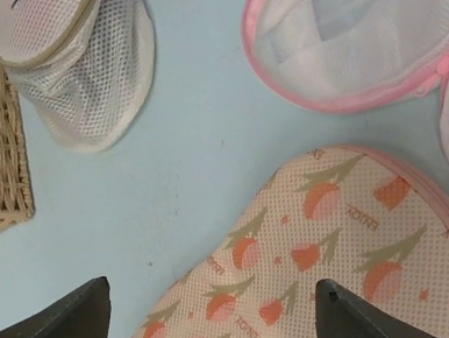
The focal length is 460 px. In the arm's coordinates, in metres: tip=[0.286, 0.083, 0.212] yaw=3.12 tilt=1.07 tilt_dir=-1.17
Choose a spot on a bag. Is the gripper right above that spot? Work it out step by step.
Bag: pixel (71, 25)
Where the gripper would land: (367, 272)
Offset right in the picture ≈ -0.230 m
Offset up in the picture ≈ 0.206 m
Picture right, in the arm's axes = (cos(yaw), sin(yaw)) = (cos(3.12), sin(3.12)) = (-1.000, 0.022)
Picture up, in the arm's axes = (-sin(yaw), cos(yaw)) = (-0.022, -1.000)
Move = offset right × picture right + offset up × picture up = -0.230 × (-1.000, 0.022) + 0.206 × (-0.022, -1.000) = (0.225, -0.211) m
New position = tip + move = (0.286, 0.083) + (0.225, -0.211) = (0.511, -0.128) m
Length of the move = √(0.225² + (-0.211)²) = 0.308 m
Lined up (within 0.02 m)? 0.308 ≥ 0.02, so no
